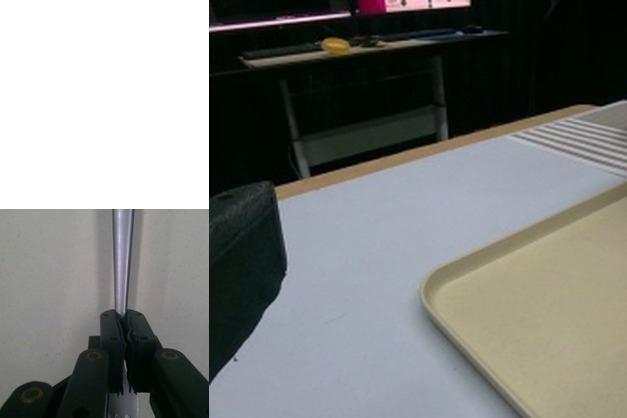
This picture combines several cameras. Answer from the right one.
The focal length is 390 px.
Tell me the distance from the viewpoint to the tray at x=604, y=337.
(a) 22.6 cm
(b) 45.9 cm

a

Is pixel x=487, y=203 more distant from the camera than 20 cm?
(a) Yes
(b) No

a

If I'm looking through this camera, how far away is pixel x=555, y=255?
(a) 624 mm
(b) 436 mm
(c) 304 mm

c

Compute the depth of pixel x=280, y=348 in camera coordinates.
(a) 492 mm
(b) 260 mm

b

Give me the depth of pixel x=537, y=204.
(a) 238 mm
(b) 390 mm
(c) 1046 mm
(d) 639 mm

b

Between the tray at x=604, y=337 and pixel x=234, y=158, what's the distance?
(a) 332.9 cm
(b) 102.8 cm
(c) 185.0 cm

c

